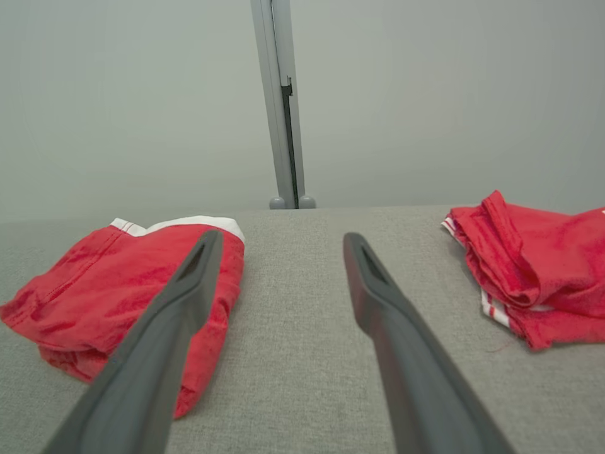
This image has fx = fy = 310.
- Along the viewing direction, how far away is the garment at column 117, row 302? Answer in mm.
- 206 mm
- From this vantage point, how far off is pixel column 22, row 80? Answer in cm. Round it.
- 65 cm
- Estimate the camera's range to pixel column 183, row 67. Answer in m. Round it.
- 0.61 m
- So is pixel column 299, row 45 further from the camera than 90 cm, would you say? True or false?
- false
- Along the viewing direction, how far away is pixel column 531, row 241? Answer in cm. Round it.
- 28 cm
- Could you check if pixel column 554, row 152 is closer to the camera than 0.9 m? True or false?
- true
